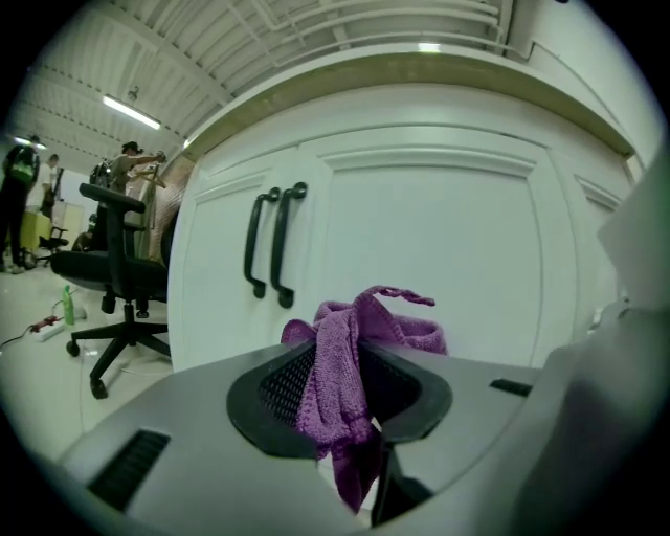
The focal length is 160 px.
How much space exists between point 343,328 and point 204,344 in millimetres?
258

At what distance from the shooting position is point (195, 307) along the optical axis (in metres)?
0.211

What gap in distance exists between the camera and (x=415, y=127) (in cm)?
11.7

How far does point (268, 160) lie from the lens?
178mm

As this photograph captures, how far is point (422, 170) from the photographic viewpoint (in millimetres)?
117

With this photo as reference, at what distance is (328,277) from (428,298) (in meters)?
0.083

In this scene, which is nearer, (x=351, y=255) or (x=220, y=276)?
(x=351, y=255)

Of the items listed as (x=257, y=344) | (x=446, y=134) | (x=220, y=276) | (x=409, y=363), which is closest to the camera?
(x=409, y=363)

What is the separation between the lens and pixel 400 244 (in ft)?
0.393

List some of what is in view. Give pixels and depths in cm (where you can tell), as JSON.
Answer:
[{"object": "cloth", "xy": [338, 370]}, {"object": "door", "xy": [449, 230], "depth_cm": 10.7}, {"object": "handles", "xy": [275, 246], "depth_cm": 12.5}]

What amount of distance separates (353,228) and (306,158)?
10.2cm

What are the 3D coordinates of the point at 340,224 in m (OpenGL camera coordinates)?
(0.004, 0.036, -0.138)

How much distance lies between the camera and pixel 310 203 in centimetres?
14.6

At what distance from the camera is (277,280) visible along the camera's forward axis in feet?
0.415

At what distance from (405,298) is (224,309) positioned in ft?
0.702

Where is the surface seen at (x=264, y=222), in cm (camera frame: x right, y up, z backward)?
(-8.1, 4.8, -16.5)

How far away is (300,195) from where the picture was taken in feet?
0.481

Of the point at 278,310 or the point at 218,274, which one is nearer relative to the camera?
the point at 278,310
